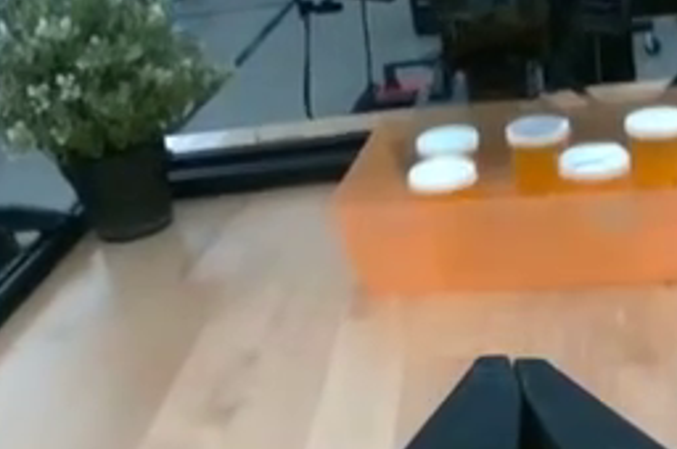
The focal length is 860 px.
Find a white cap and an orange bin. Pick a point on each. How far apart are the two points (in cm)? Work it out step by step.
White cap: pixel (593, 162), depth ≈ 54.6 cm
Orange bin: pixel (498, 239), depth ≈ 52.9 cm
Gap across the image ≈ 7.9 cm
Depth gap = 54.6 − 52.9 = 1.7 cm
Straight-line distance = √(gap across the image² + depth gap²) = √(7.9² + 1.7²) = 8.1 cm
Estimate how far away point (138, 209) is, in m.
0.689
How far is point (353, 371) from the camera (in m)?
0.494
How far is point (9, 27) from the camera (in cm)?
59.8
